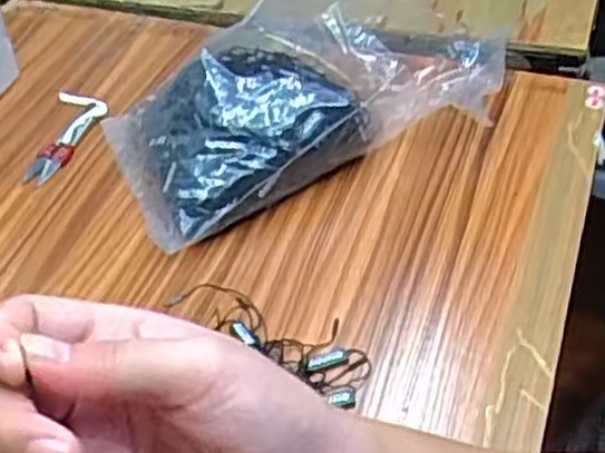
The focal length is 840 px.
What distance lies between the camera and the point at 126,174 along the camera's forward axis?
2.178 feet

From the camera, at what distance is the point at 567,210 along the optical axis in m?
0.61

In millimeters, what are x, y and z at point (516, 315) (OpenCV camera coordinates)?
(137, 57, 544)

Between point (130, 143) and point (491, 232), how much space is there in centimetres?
29.5

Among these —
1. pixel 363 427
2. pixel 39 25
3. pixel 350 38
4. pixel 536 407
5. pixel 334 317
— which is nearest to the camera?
pixel 363 427

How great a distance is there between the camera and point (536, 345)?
0.53 m

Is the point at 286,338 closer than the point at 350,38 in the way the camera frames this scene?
Yes

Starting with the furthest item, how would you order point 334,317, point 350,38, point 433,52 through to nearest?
1. point 433,52
2. point 350,38
3. point 334,317

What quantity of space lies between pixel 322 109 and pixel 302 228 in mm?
89

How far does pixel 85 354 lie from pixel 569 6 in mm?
681

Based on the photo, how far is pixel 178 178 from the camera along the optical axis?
1.960 ft

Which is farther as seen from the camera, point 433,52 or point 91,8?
point 91,8

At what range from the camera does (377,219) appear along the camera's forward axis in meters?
0.62

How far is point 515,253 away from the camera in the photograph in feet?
1.93

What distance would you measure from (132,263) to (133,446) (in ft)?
1.08

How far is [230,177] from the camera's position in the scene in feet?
1.95

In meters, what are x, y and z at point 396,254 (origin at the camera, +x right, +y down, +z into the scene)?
(0.066, 0.019, 0.592)

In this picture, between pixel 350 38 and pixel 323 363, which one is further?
pixel 350 38

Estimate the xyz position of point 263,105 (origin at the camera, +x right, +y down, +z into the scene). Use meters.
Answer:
(-0.028, -0.088, 0.607)

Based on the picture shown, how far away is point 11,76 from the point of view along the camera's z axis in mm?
759

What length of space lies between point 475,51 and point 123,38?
0.34 meters

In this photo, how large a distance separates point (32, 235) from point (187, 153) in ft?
0.44

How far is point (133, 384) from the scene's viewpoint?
23.6cm
